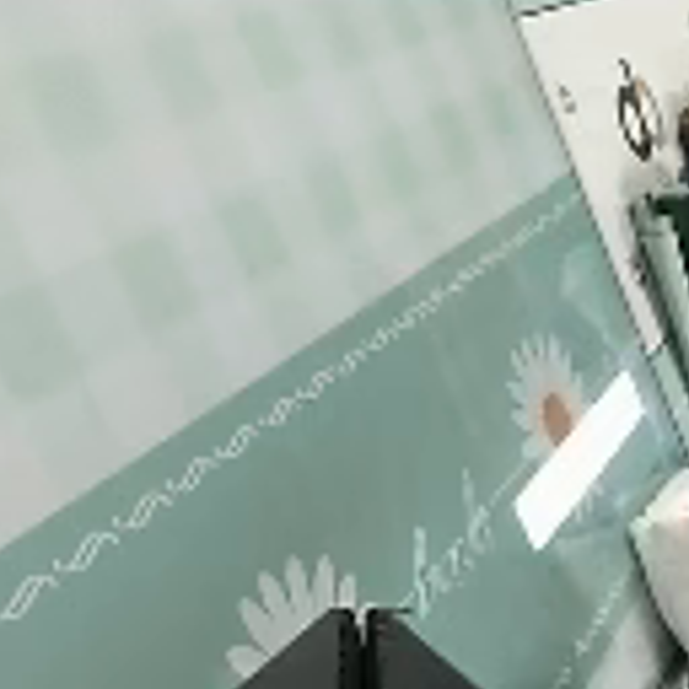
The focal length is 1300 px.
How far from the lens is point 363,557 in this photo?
60.7cm

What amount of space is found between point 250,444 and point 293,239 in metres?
0.121

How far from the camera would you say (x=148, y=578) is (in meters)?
0.490

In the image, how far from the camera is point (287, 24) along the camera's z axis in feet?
2.259

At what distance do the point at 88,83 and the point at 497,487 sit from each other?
326mm

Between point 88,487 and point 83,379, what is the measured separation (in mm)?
42

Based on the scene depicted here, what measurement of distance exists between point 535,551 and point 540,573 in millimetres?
13

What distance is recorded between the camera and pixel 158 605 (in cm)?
49.1

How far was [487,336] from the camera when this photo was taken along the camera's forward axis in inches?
30.37

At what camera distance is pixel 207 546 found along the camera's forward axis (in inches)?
20.55

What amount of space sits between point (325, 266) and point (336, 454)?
0.100 metres

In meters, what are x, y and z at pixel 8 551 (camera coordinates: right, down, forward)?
(-0.115, 0.071, 0.441)

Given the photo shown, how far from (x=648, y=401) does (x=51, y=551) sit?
23.32 inches

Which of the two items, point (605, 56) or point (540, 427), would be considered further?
point (605, 56)

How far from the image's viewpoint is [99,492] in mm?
483

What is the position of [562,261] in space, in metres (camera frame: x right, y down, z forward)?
(0.149, -0.057, 0.892)

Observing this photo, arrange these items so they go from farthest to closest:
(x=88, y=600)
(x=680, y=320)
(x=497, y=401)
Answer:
(x=680, y=320) > (x=497, y=401) > (x=88, y=600)

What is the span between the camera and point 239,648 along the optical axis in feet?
1.704

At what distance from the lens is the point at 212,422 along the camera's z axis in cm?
54.7

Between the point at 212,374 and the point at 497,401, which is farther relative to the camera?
the point at 497,401

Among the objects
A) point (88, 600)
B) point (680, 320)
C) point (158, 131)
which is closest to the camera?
point (88, 600)

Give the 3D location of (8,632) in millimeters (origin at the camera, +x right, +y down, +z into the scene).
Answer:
(-113, 97, 430)

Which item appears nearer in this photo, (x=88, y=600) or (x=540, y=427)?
(x=88, y=600)
